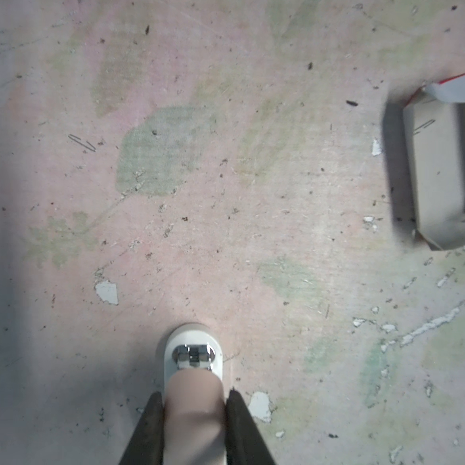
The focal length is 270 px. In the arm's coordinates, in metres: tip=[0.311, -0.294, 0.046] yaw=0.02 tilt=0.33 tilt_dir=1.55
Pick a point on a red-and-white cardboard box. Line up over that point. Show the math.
Red-and-white cardboard box: pixel (450, 112)
Spot straight below the gripper: (191, 402)
Gap right in the picture ≈ 0.117 m
Gap up in the picture ≈ 0.103 m
Picture right, in the arm's axes = (cos(yaw), sin(yaw)) = (cos(0.02), sin(0.02)) = (1.000, 0.020)
Picture up, in the arm's axes = (-sin(yaw), cos(yaw)) = (-0.020, 1.000)
Move = gap right · picture right + gap up · picture up = 0.117 · (1.000, 0.020) + 0.103 · (-0.020, 1.000) = (0.115, 0.105) m
Target = tip + move = (0.311, -0.294) + (0.115, 0.105) = (0.426, -0.189) m
Distance to move = √(0.115² + 0.105²) = 0.156 m
Lined up already (within 0.02 m)? 0.156 ≥ 0.02, so no
